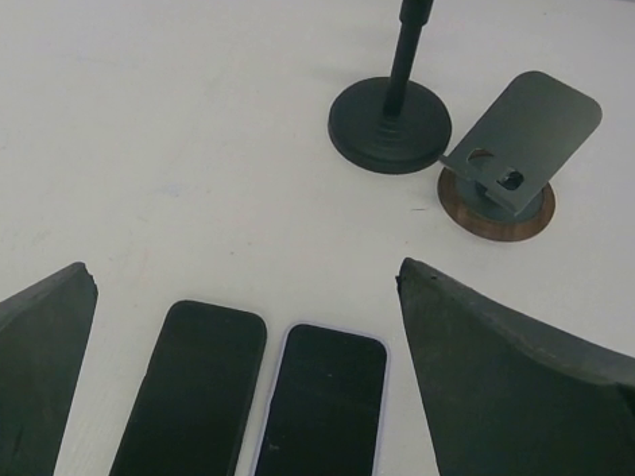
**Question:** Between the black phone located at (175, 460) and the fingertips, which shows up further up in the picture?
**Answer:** The fingertips

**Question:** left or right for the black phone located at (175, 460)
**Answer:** Left

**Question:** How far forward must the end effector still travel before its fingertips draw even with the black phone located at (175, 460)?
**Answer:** About 7 millimetres

